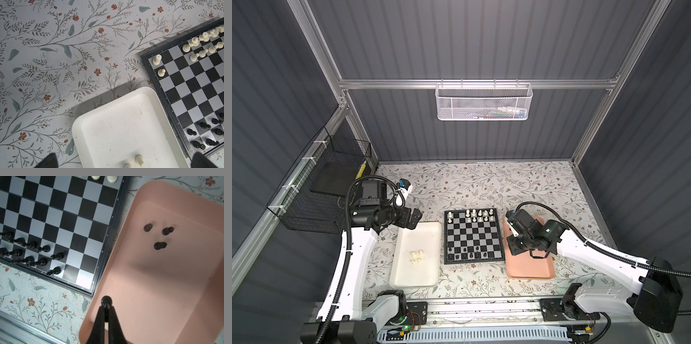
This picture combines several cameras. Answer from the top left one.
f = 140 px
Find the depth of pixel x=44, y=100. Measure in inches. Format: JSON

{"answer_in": 13.1}

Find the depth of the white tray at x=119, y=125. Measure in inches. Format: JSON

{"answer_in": 12.2}

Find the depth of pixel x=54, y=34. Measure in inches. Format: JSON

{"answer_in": 14.2}

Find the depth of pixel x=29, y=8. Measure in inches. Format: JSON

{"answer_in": 14.9}

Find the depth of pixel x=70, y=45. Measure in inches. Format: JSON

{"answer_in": 14.0}

